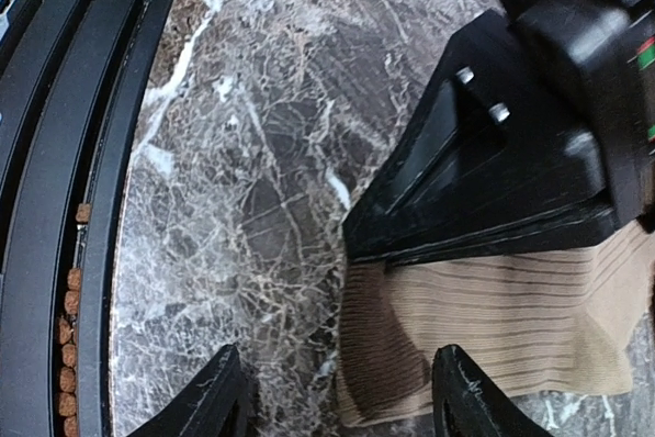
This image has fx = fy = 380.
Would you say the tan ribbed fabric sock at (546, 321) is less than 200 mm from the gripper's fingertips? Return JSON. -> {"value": true}
